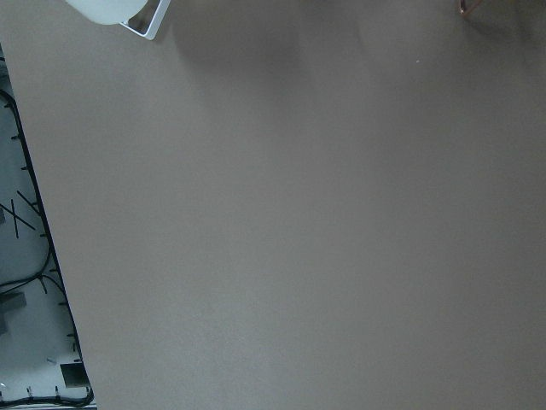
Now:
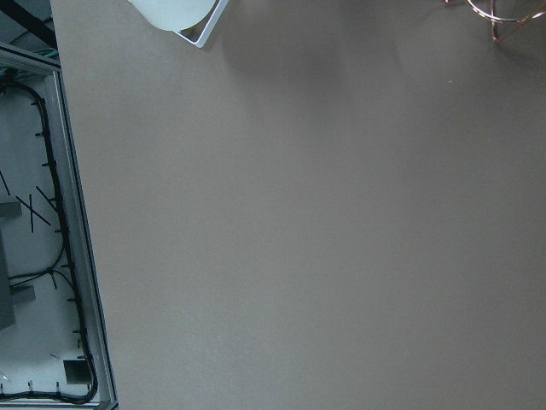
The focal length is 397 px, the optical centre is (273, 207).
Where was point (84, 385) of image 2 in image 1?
[84, 388]
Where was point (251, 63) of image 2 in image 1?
[206, 53]
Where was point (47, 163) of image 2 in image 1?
[26, 167]
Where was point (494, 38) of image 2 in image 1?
[461, 11]
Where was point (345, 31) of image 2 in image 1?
[303, 12]
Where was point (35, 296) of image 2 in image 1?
[26, 303]
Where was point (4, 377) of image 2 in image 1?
[2, 384]
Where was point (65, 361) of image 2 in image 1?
[61, 365]
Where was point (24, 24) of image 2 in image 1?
out of view
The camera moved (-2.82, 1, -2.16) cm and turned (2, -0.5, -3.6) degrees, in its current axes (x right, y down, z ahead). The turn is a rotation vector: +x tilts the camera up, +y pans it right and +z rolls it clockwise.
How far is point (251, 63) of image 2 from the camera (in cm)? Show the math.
Match in image 1: (206, 53)
Lens distortion: small
Without the rotation = (206, 53) rotated by (-2, 0.5, 3.6) degrees = (220, 65)
Disparity in x = 220 - 251 = -31 px
Pixels from centre = 220 - 273 = -53 px
Depth = (focal length * move right - pixels from centre * move ahead) / disparity = (397 * (-2.82) - (-53) * (-2.16)) / (-31) = (-1119.54 - 114.48) / (-31) = -1234.02 / (-31) = 39.8 cm
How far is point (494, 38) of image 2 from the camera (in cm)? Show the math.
Match in image 1: (461, 11)
Lens distortion: small
Without the rotation = (461, 11) rotated by (-2, 0.5, 3.6) degrees = (474, 39)
Disparity in x = 474 - 494 = -20 px
Pixels from centre = 474 - 273 = 201 px
Depth = (focal length * move right - pixels from centre * move ahead) / disparity = (397 * (-2.82) - 201 * (-2.16)) / (-20) = (-1119.54 - (-434.16)) / (-20) = -685.38 / (-20) = 34.3 cm
